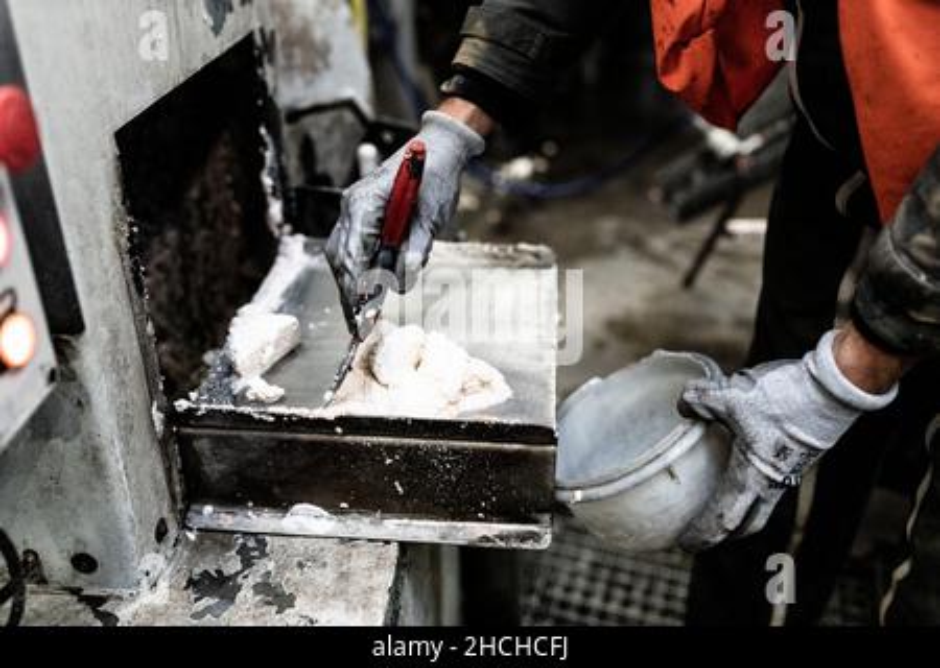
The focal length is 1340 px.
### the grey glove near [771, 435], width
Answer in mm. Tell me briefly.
Maybe 104 millimetres.

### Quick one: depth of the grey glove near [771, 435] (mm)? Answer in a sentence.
It's roughly 967 millimetres from the lens.

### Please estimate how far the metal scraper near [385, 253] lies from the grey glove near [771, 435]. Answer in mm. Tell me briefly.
Close to 317 millimetres.

